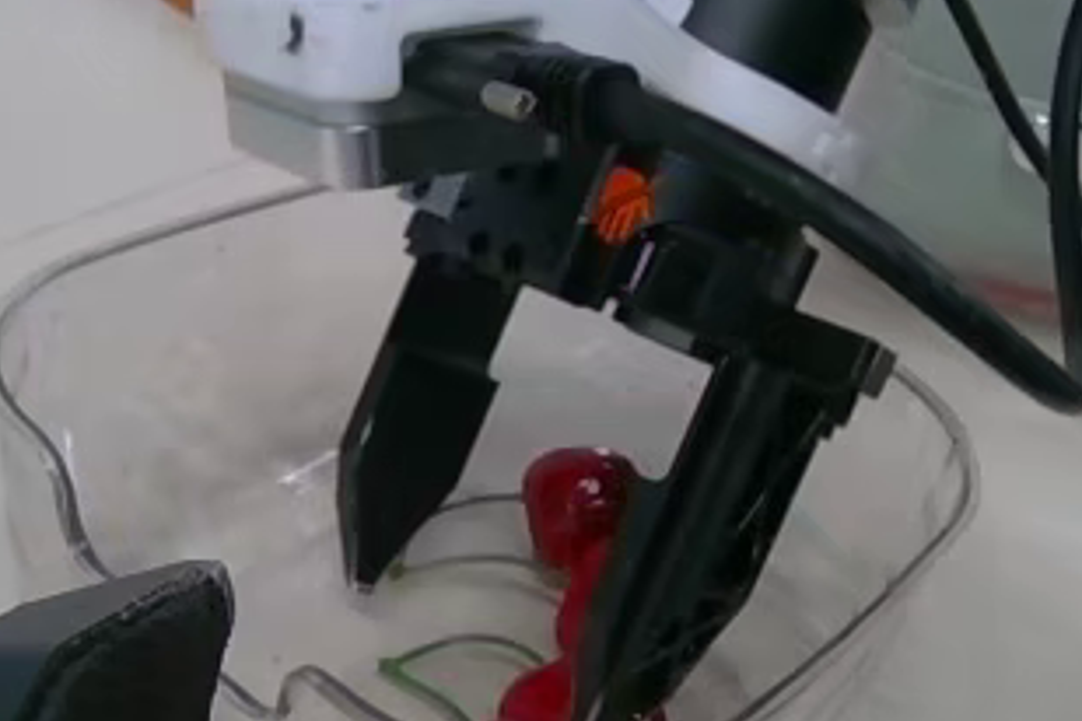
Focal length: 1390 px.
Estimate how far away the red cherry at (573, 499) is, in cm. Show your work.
True size ≈ 2.7 cm
Edges: (551, 566), (590, 450)
Apparent size = sqrt((590 - 551)^2 + (566 - 450)^2) = 122 px
Distance = focal length * true size / apparent size = 1390 * 2.7 / 122 = 30.8 cm
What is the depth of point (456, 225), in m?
0.23
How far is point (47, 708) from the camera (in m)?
0.07
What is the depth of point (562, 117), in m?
0.18
